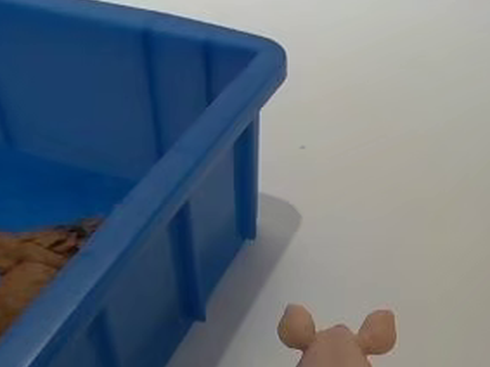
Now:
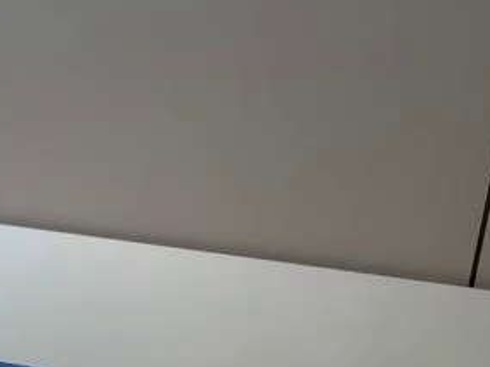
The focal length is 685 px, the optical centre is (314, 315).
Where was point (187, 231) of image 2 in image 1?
out of view
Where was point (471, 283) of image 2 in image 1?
out of view
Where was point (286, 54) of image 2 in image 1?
out of view
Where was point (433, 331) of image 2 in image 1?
out of view
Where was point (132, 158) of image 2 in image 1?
out of view
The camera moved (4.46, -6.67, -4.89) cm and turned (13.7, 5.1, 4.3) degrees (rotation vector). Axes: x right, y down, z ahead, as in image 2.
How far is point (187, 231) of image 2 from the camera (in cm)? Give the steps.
In image 1: out of view, so can't triangulate
Depth: about 55.9 cm
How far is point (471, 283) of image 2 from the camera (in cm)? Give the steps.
In image 1: out of view, so can't triangulate
Depth: about 53.9 cm
